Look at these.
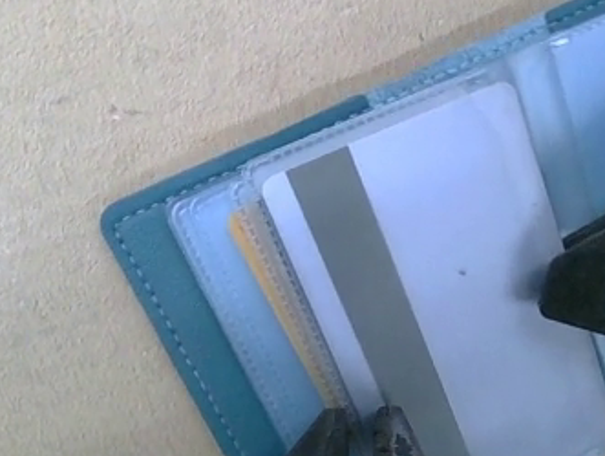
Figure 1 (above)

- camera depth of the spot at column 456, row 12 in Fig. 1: 156 mm.
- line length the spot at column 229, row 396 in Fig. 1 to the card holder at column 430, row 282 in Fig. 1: 49 mm.
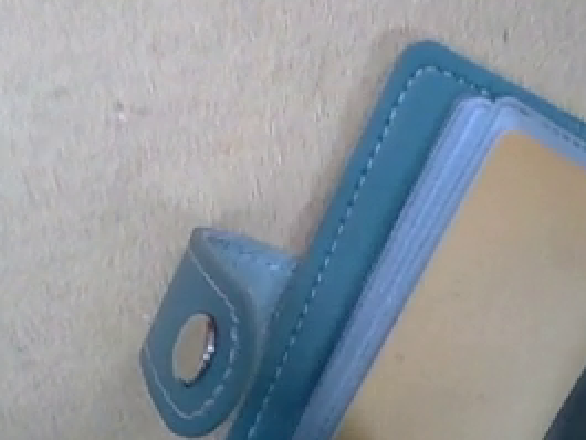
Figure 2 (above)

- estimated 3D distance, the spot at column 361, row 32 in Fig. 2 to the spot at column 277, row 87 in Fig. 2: 16 mm.
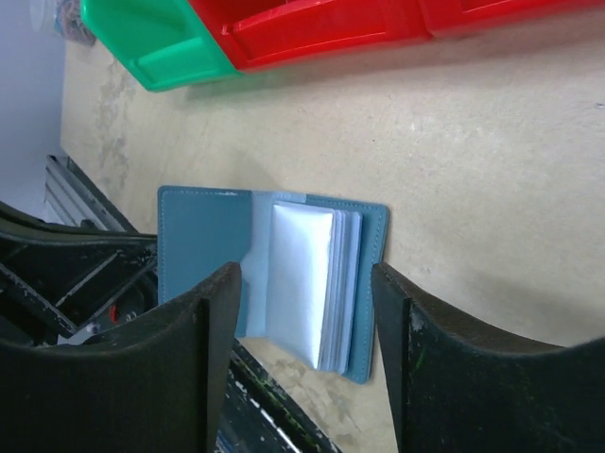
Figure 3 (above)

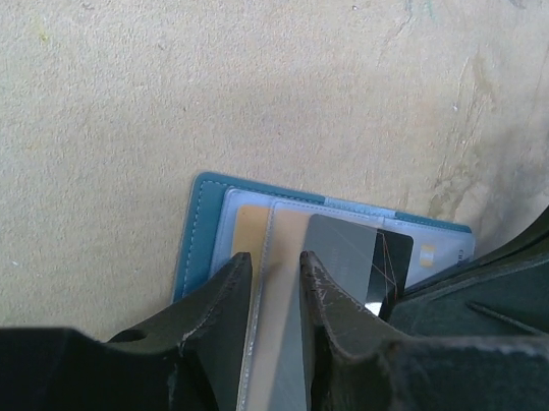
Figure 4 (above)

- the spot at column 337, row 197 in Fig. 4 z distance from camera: 180 mm.
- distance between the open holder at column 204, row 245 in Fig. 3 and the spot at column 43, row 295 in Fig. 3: 101 mm.
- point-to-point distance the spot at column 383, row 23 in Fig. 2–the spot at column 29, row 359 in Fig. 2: 81 mm.
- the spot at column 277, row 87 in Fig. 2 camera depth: 146 mm.
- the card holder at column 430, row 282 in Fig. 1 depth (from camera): 144 mm.
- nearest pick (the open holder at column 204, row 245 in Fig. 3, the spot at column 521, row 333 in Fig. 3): The spot at column 521, row 333 in Fig. 3.
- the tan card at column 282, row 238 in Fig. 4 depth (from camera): 160 mm.
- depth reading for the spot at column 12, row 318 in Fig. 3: 214 mm.
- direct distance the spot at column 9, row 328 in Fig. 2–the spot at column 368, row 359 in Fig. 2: 60 mm.
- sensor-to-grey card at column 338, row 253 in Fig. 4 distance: 170 mm.
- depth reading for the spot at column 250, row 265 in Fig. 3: 251 mm.
